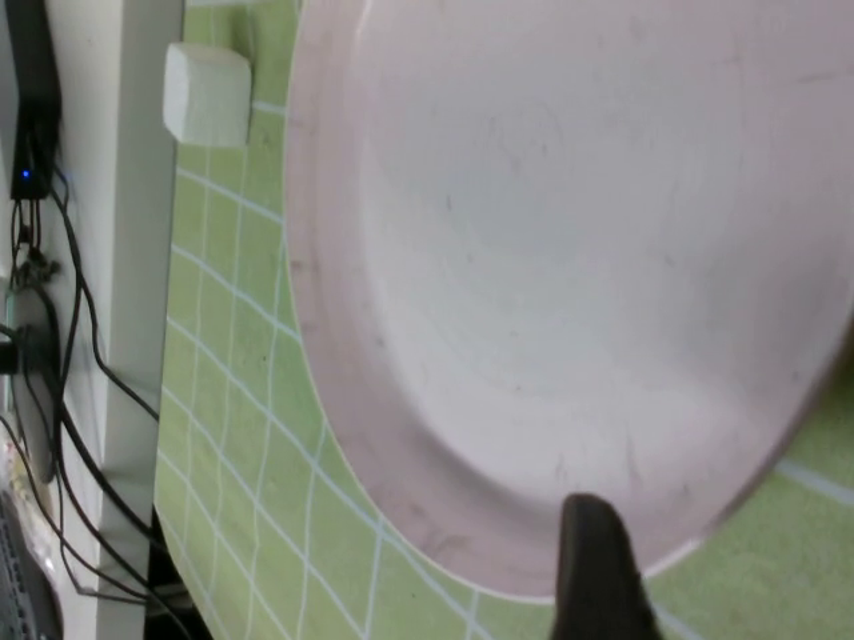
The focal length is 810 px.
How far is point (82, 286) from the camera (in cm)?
54.8
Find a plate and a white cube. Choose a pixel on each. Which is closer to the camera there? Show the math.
Plate: at (570, 230), depth ≈ 17.1 cm
White cube: at (208, 79), depth ≈ 31.0 cm
Compare the depths: 17.1 < 31.0
Closer: plate
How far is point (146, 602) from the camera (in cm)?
55.5
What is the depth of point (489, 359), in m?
0.197
